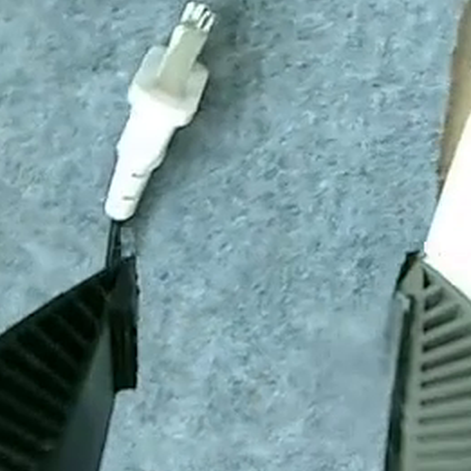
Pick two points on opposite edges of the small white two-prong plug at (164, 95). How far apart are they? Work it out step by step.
Physical span ≈ 5.4 cm
Edges: (114, 221), (201, 3)
Span in pixels = √((201 − 114)² + (221 − 3)²) = 235 px
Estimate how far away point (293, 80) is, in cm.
18.8
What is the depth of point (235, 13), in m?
0.181
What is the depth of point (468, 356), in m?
0.104
